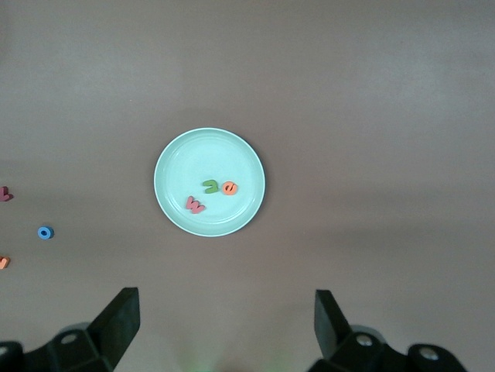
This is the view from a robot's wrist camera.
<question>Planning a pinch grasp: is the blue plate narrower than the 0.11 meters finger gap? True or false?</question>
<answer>false</answer>
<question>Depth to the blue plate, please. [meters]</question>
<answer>Roughly 0.541 meters.</answer>
